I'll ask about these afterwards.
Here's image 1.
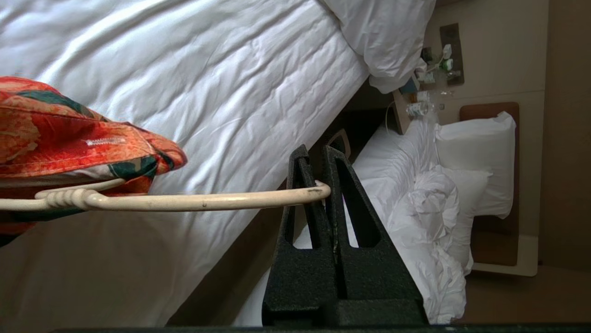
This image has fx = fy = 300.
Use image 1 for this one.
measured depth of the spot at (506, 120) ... 1.6 m
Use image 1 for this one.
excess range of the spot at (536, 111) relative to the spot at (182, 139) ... 1.1 m
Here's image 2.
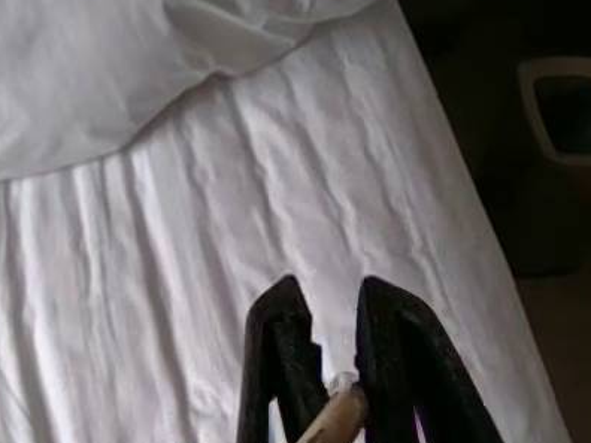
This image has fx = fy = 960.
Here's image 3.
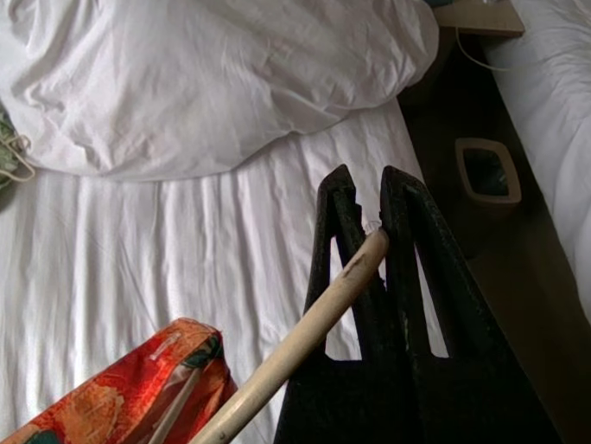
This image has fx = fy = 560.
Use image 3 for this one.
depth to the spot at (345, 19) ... 0.9 m
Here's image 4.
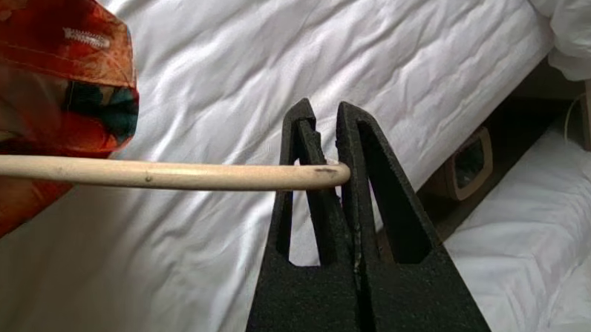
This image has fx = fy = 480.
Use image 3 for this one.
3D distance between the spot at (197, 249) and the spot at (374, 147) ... 0.4 m
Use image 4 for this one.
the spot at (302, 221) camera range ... 0.6 m
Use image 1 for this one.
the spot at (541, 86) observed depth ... 1.5 m
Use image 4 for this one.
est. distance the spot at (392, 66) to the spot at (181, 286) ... 0.4 m
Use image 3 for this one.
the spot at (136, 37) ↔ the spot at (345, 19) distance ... 0.3 m
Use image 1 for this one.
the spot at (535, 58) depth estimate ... 1.5 m
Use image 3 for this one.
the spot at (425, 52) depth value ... 1.1 m
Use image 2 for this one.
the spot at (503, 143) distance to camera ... 1.5 m
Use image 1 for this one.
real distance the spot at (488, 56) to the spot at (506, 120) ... 0.4 m
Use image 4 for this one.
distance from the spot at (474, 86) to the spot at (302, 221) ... 0.4 m
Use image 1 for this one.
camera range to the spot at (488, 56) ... 1.6 m
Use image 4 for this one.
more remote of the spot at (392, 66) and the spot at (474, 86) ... the spot at (474, 86)
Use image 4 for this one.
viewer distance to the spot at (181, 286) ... 0.5 m
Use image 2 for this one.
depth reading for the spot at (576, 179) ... 1.4 m
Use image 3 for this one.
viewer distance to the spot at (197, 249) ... 0.9 m
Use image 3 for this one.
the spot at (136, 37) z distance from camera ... 0.8 m
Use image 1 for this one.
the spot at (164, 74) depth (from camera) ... 0.5 m
